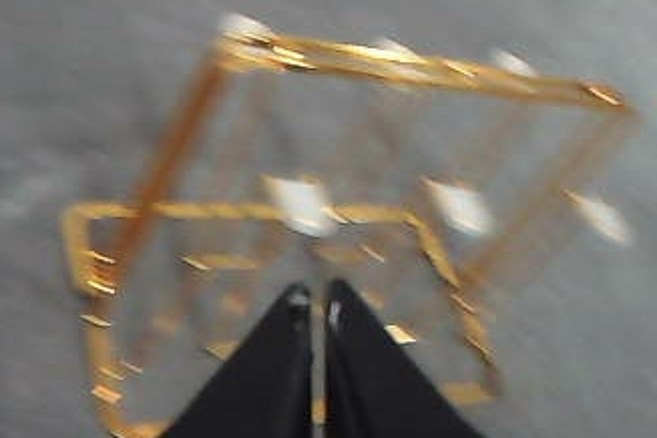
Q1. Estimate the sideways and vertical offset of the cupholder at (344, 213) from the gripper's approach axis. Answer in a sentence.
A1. The in-plane displacement from the gripper axis to the cupholder at (344, 213) amounts to 1.5 cm right and 20.0 cm down.

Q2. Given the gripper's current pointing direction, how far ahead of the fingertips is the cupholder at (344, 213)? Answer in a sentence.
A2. The approach depth from the fingertips to the cupholder at (344, 213) is about 40.1 cm.

